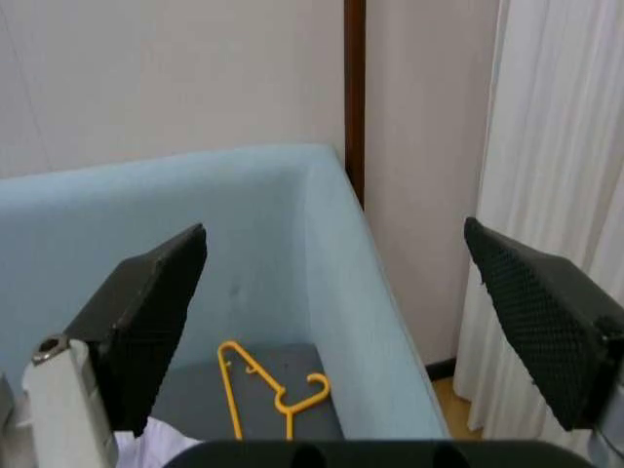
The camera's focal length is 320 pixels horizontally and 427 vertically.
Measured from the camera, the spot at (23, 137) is 0.644 meters away.
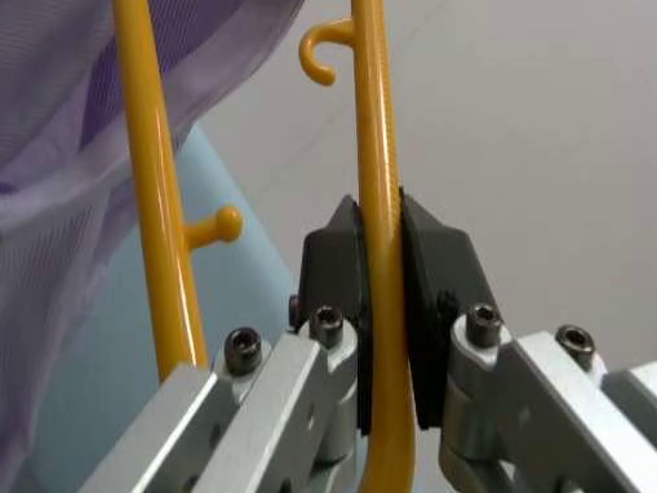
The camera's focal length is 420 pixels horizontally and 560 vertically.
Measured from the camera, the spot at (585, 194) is 0.688 meters away.
